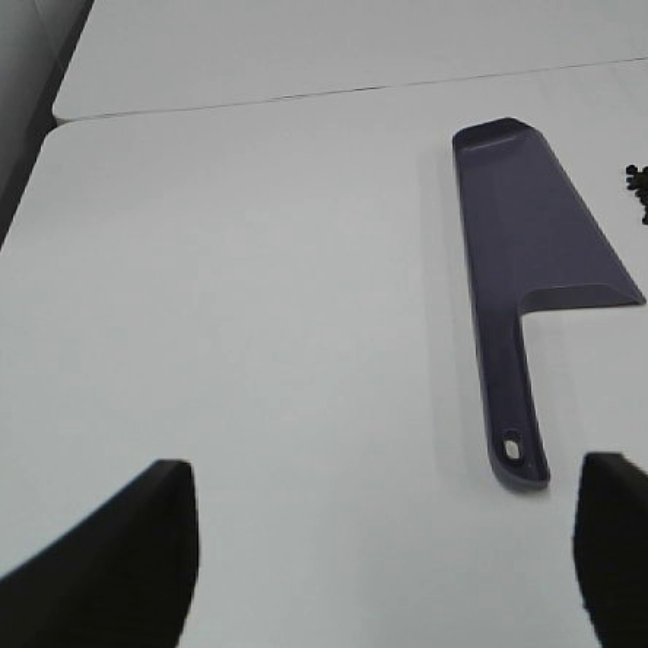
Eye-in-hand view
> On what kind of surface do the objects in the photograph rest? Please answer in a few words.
On a white tabletop
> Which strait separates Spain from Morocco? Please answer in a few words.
The Strait of Gibraltar
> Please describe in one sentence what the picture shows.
A dark purplish-grey dustpan lies on a white table, with part of a small black object at the right edge and two dark gripper fingers in the lower corners.
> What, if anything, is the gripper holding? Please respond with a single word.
Nothing
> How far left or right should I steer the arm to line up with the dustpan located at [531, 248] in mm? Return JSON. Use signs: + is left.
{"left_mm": -107}
